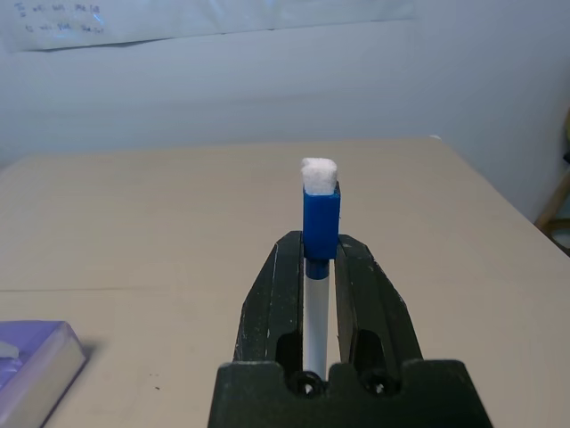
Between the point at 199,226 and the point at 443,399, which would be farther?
the point at 199,226

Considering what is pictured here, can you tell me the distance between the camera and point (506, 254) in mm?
488

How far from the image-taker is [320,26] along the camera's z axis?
3.750ft

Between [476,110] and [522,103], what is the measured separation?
0.16 m

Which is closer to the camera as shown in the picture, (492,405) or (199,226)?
(492,405)

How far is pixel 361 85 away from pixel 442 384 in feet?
4.24

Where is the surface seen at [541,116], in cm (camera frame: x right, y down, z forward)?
(96.6, -35.4, 129.2)

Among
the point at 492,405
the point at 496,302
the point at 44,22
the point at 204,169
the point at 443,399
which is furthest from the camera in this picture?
the point at 44,22

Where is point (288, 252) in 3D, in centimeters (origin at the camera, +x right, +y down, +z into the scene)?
(0.2, 1.3, 11.0)

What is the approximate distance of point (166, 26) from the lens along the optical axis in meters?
1.14

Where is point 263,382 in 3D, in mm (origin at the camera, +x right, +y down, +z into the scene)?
(-3, 29, 61)

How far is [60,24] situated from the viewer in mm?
1138

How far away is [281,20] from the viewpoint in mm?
1133

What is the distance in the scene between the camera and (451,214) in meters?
0.59

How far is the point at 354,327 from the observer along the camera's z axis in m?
0.08

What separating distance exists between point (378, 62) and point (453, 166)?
0.60 m

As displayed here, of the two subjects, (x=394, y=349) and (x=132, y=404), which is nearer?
(x=394, y=349)

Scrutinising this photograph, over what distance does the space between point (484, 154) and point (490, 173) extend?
9.0 centimetres

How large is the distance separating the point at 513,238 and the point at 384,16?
904mm

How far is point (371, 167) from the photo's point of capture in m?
0.79

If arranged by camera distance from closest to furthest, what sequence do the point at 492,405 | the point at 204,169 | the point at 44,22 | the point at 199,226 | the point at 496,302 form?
the point at 492,405
the point at 496,302
the point at 199,226
the point at 204,169
the point at 44,22

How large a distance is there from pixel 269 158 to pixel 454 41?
2.602ft

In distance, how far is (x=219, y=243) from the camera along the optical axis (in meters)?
0.56
